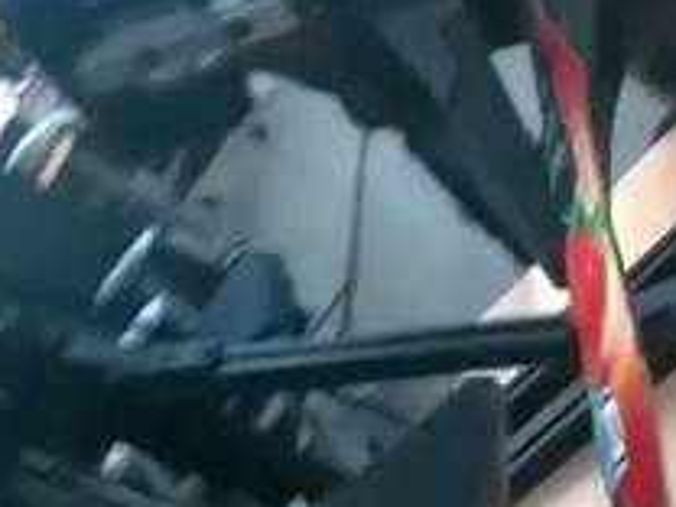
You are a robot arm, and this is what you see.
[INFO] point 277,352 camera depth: 584 millimeters
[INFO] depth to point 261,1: 217 millimeters
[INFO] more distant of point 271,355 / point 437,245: Point 437,245
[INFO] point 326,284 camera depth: 3784 millimeters
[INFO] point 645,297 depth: 548 millimeters
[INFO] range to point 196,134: 246 millimeters
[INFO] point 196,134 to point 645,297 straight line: 363 millimeters
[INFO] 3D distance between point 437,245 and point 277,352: 2734 millimeters
